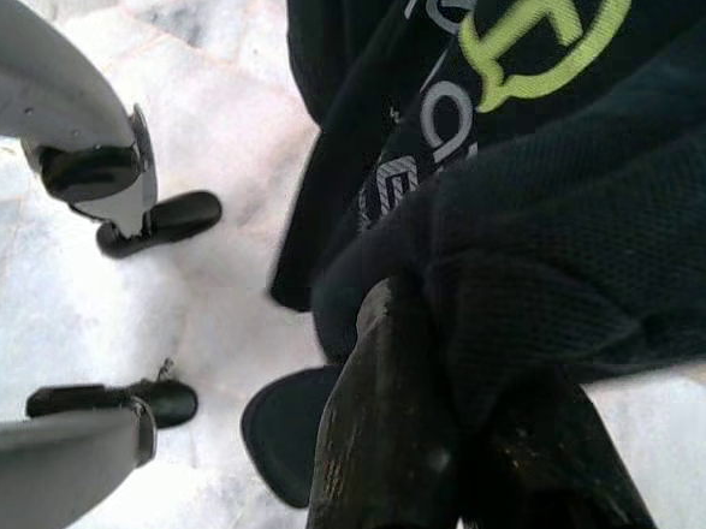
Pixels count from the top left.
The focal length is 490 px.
Need the farther of pixel x=21, y=327 and pixel x=422, y=326 from the camera.
pixel x=21, y=327

Tell me the distance from the viewpoint to pixel x=85, y=485. (Unit: inches) Round it.
13 inches

What depth would a depth sensor at the camera report for pixel x=35, y=158 in inches? Round it.
15 inches

Is it the case that pixel x=553, y=358 is closer to the camera than pixel x=106, y=131? Write 1 for yes and 0 for no.
1

what is distance of pixel x=178, y=40 to the camera
(Unit: inches) Round it.
32 inches

